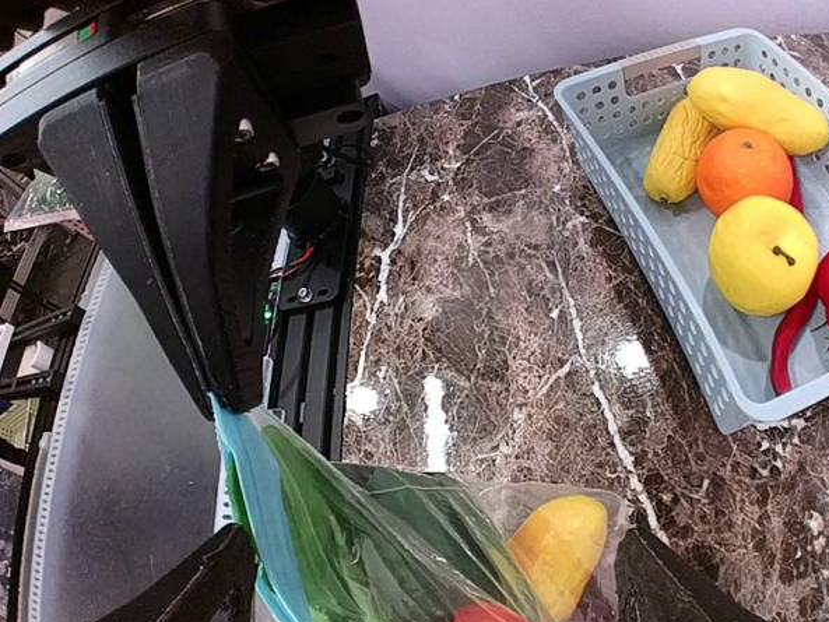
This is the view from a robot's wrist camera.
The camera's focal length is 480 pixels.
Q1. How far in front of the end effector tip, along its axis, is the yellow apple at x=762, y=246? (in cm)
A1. 17.4

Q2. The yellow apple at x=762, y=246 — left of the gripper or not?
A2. no

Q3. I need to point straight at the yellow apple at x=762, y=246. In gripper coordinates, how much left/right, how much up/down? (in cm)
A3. 19.8 right; 2.0 up

